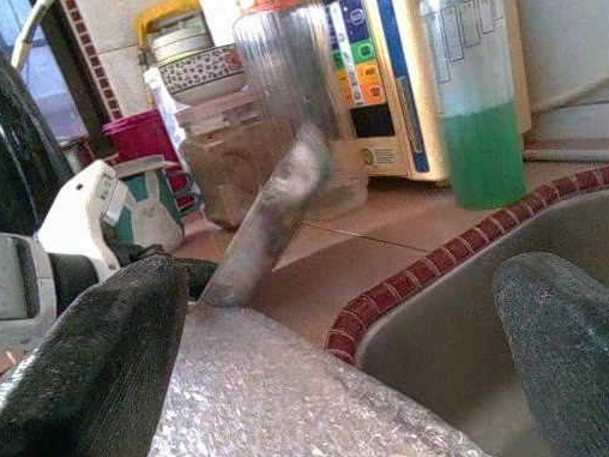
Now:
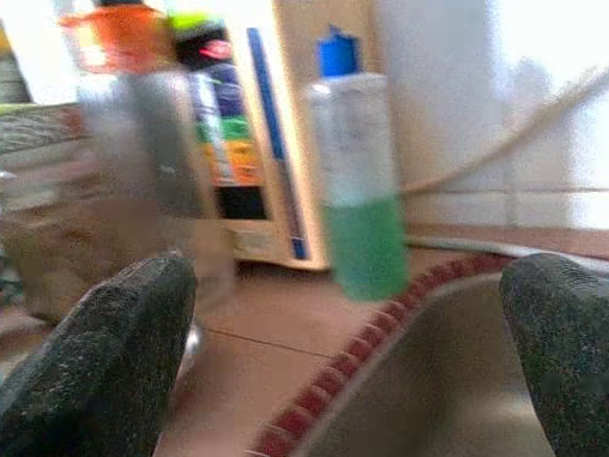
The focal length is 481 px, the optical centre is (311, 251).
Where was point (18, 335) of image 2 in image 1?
[201, 235]
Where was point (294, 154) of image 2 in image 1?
[412, 70]
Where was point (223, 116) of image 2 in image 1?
[351, 41]
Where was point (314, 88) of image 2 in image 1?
[426, 1]
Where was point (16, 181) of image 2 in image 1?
[195, 112]
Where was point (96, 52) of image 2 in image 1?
out of view
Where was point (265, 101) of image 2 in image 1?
[385, 21]
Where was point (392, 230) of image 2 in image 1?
[506, 138]
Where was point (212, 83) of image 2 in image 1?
[342, 11]
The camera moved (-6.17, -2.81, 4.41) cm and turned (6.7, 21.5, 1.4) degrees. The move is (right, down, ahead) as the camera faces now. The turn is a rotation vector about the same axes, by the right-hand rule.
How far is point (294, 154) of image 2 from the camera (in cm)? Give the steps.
In image 1: (412, 70)
Lens distortion: small
With the camera's turn undone = (412, 70) rotated by (-6.7, -21.5, -1.4) degrees = (225, 133)
Disparity in x = 225 - 294 = -69 px
Pixels from centre = 225 - 311 = -86 px
Depth = (focal length × move right - pixels from centre × move ahead) / disparity = (481 × (-6.17) - (-86) × 4.41) / (-69) = (-2967.77 - (-379.26)) / (-69) = -2588.51 / (-69) = 37.5 cm
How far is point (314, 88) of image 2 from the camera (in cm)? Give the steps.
In image 1: (426, 1)
Lens distortion: small
With the camera's turn undone = (426, 1) rotated by (-6.7, -21.5, -1.4) degrees = (237, 72)
Disparity in x = 237 - 314 = -77 px
Pixels from centre = 237 - 311 = -74 px
Depth = (focal length × move right - pixels from centre × move ahead) / disparity = (481 × (-6.17) - (-74) × 4.41) / (-77) = (-2967.77 - (-326.34)) / (-77) = -2641.43 / (-77) = 34.3 cm
